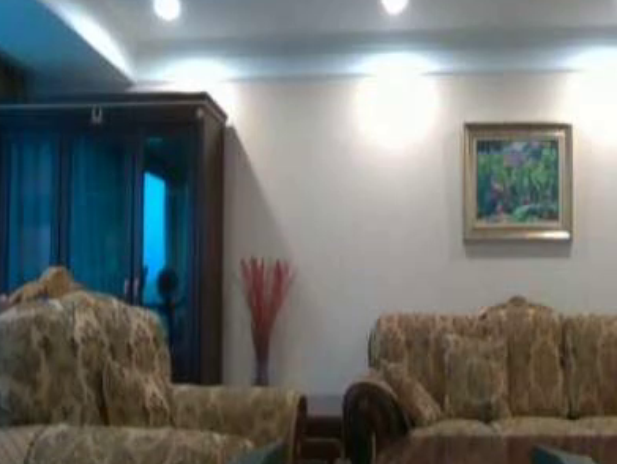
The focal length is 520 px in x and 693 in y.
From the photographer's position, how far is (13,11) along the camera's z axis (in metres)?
3.418

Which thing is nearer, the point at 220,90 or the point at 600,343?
the point at 600,343

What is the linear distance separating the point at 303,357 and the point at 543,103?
2.222m

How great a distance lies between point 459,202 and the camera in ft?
11.832

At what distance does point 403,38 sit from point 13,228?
292.5cm

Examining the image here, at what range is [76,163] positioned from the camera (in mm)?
3791

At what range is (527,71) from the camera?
3.612m

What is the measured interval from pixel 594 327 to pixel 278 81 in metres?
2.599

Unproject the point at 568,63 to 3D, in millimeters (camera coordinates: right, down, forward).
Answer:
(1893, -926, 3558)

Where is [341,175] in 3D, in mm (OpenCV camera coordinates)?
(257, -309, 3802)

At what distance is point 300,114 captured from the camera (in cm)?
391.6

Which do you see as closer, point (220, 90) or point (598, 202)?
point (598, 202)

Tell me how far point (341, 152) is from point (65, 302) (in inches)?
89.09

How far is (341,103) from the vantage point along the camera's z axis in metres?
3.861

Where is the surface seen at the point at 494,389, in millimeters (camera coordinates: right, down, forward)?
(1144, 719, 2976)

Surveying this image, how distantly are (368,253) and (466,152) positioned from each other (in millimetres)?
897

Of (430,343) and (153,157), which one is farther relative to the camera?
(153,157)

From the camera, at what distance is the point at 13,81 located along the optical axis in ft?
13.686

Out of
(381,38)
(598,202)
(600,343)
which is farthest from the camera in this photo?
(381,38)

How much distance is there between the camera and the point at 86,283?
367.1 cm

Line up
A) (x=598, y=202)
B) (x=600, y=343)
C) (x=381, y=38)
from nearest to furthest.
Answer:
(x=600, y=343) → (x=598, y=202) → (x=381, y=38)

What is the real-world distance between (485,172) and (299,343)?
5.363 ft

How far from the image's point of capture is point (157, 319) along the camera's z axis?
246.9cm
